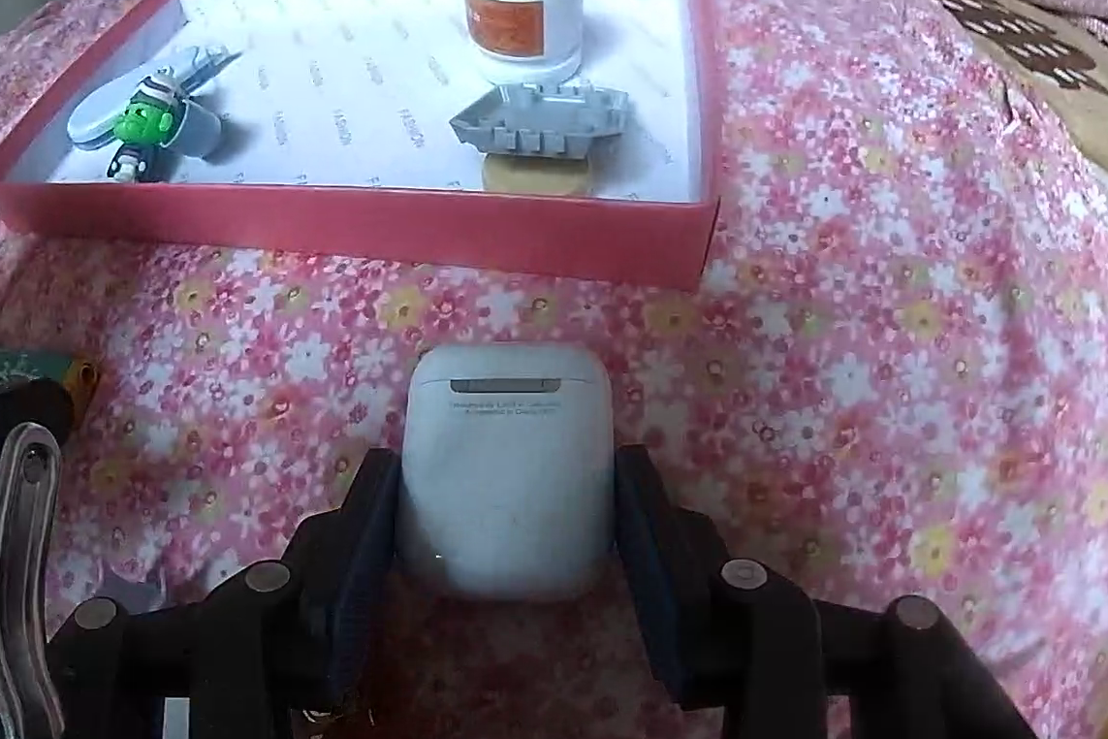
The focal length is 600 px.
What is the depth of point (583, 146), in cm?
15.5
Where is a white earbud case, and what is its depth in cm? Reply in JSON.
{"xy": [509, 464], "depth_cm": 10.9}
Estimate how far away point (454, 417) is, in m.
0.11
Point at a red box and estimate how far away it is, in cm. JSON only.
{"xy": [353, 224], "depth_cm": 15.2}
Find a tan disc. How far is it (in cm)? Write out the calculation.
Location: (539, 176)
Edge pixels: (483, 173), (591, 180)
Size in the image = √((591 − 483)² + (180 − 173)²) = 108 px
True size ≈ 3.1 cm
Distance = focal length × true size ÷ size in the image = 600 × 3.1 ÷ 108 = 17.2 cm
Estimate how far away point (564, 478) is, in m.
0.11
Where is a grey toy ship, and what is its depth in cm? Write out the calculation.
Location: (544, 119)
Edge pixels: (456, 114), (627, 125)
Size in the image = √((627 − 456)² + (125 − 114)²) = 171 px
True size ≈ 5.1 cm
Distance = focal length × true size ÷ size in the image = 600 × 5.1 ÷ 171 = 17.9 cm
